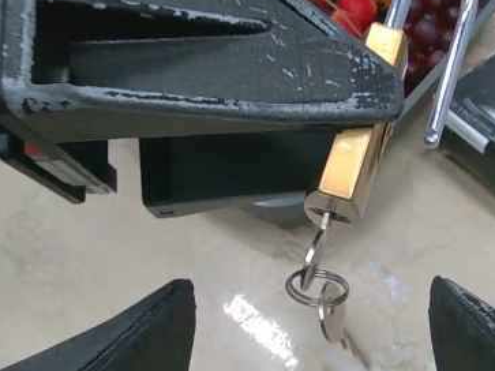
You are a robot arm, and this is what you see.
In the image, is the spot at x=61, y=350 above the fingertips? no
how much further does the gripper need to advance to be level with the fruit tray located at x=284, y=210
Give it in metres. approx. 0.187 m
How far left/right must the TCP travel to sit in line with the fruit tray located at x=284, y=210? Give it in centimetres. 2.2 cm to the left
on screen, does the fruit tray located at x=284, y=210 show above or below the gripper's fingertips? above
